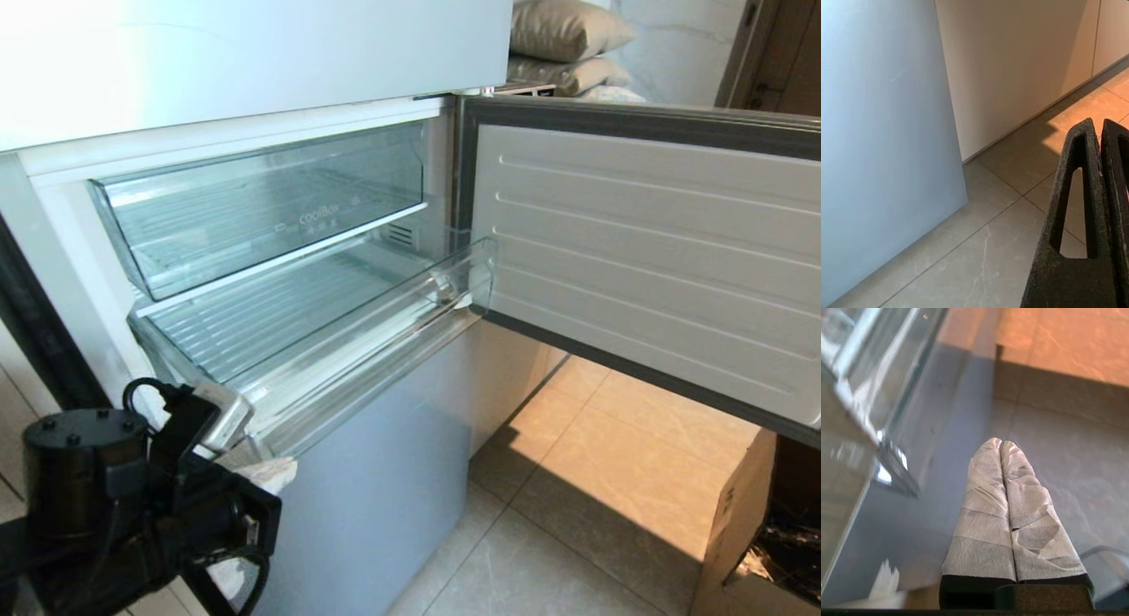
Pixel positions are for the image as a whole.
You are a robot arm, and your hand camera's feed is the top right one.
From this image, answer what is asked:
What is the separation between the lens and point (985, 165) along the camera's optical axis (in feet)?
4.236

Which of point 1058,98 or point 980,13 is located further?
point 1058,98

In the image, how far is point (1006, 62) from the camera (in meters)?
1.078

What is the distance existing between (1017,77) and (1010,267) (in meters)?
0.509

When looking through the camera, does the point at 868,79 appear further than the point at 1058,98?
No

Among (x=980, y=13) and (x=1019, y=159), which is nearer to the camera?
(x=980, y=13)

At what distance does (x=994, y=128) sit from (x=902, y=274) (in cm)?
45.6

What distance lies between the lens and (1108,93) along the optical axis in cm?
147.6

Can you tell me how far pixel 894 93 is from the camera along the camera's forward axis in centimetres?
83.0

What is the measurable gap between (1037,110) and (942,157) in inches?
16.50

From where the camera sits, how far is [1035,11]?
1045 mm

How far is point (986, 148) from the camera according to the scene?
1335mm

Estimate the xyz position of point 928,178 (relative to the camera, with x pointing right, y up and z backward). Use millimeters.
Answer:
(-105, -55, -1021)

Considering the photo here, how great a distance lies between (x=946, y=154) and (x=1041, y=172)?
0.359 meters

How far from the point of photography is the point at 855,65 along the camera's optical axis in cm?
74.9

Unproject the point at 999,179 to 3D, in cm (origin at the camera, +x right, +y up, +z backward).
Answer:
(7.6, -7.4, -125.0)

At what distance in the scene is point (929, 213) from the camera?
1099mm

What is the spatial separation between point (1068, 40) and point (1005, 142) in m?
0.381

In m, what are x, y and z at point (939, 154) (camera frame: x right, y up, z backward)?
(-0.079, -0.001, -1.000)

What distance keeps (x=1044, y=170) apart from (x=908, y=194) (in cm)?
44.0

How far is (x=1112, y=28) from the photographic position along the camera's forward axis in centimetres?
132.2
